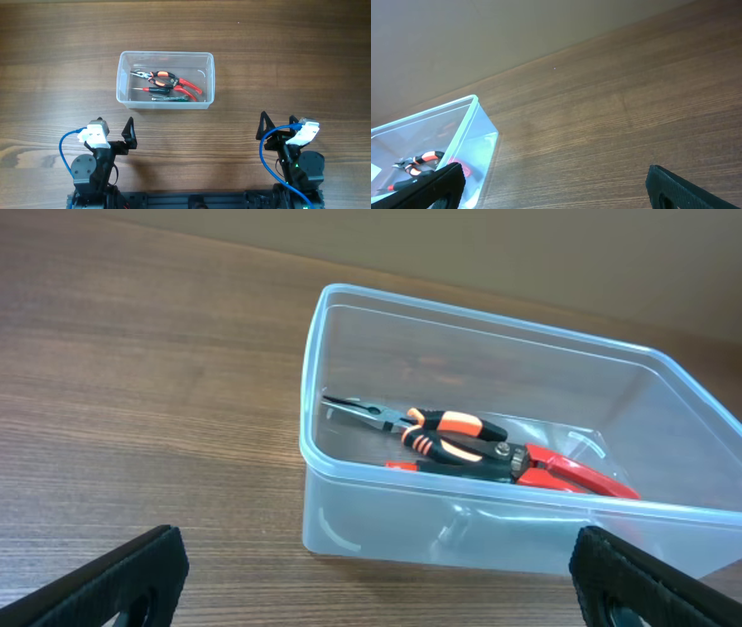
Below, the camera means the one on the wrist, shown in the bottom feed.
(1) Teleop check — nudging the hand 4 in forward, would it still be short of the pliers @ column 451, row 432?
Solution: Yes.
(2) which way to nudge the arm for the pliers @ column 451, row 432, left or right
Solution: Right.
